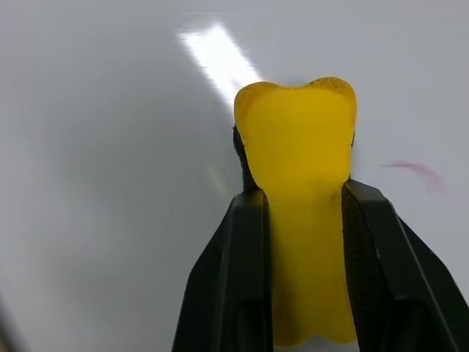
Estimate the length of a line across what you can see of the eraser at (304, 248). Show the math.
Physical size ≈ 6.4 cm
Endpoints: (294, 87), (310, 337)
Size in the image = √((310 - 294)² + (337 - 87)²) = 251 px
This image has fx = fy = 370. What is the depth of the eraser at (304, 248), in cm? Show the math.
Distance from the camera = focal length · physical size / size in the image = 370 · 6.4 / 251 = 9.4 cm
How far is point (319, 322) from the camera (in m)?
0.092
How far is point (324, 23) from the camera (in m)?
0.126
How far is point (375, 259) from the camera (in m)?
0.069
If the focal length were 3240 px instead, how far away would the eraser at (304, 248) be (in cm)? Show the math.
Distance from the camera = focal length · physical size / size in the image = 3240 · 6.4 / 251 = 82.6 cm
